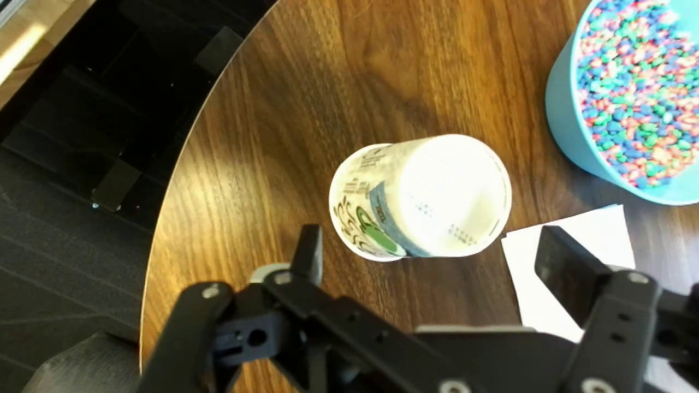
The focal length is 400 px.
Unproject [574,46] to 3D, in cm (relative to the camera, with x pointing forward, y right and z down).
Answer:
(27.2, 15.0, -10.3)

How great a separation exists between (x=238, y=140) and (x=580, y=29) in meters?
0.246

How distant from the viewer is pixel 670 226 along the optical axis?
365 millimetres

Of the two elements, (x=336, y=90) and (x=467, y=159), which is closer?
(x=467, y=159)

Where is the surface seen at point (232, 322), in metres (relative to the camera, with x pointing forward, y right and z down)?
(0.106, -0.031, 0.033)

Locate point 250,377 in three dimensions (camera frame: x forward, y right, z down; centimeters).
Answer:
(27.8, -7.0, 12.5)

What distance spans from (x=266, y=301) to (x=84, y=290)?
4.388 ft

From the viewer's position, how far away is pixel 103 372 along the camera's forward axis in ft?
2.994

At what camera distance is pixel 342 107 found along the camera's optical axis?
11.83 inches

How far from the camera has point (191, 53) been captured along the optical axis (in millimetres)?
1244

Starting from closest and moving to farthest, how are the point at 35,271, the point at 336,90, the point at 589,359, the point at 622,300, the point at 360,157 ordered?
1. the point at 589,359
2. the point at 622,300
3. the point at 360,157
4. the point at 336,90
5. the point at 35,271

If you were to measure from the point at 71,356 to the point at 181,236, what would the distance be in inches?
35.65

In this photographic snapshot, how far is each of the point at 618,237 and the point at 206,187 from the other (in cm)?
34.3

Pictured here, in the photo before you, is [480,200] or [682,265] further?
[682,265]

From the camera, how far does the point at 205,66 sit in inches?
48.50

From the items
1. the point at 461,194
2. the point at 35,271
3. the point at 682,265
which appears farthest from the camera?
the point at 35,271

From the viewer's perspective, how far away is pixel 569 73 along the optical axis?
273 millimetres

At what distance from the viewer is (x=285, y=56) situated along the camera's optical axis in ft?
0.958

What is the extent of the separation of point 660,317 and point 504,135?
240 mm

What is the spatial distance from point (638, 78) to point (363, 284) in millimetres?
273

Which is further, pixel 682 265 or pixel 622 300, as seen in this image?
pixel 682 265

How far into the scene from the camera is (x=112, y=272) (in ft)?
3.920

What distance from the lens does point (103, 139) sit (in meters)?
1.203
